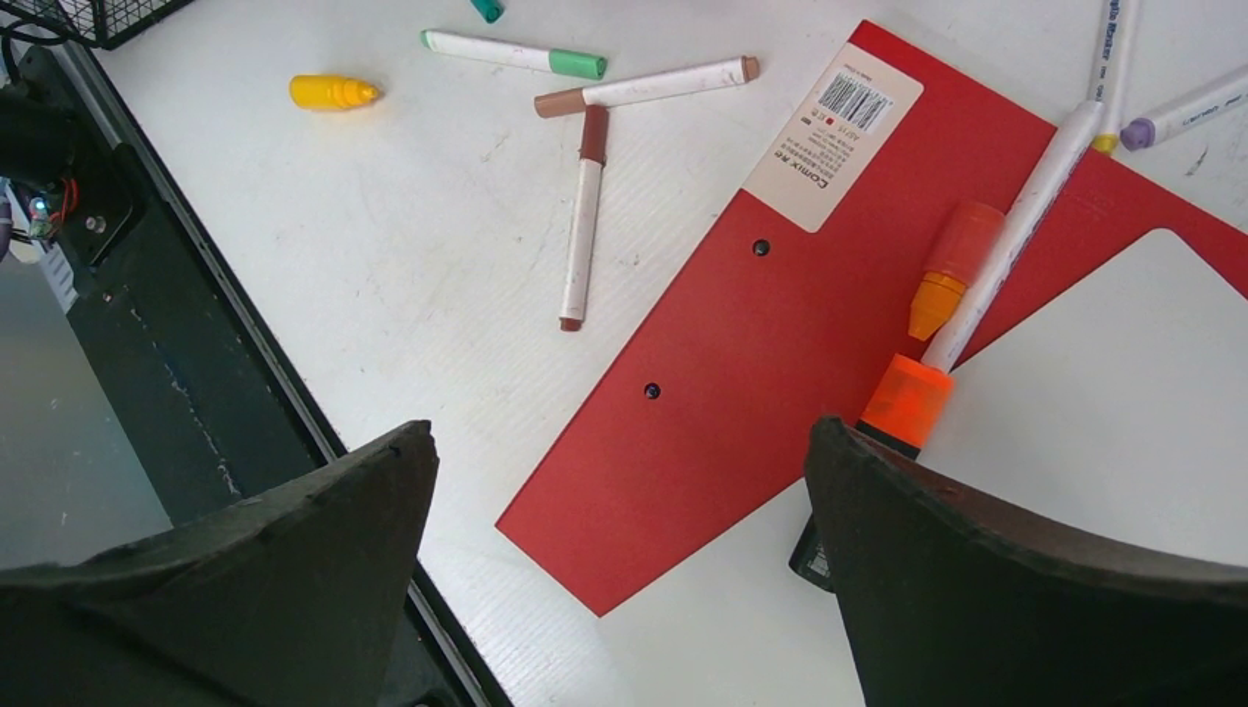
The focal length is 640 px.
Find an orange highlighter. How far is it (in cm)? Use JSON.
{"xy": [973, 227], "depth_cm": 25.5}
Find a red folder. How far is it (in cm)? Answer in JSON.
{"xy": [768, 338], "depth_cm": 29.6}
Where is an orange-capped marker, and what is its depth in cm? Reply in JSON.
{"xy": [902, 411], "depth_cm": 26.4}
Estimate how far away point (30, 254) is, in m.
0.518
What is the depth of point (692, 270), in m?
0.308
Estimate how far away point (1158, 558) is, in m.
0.071
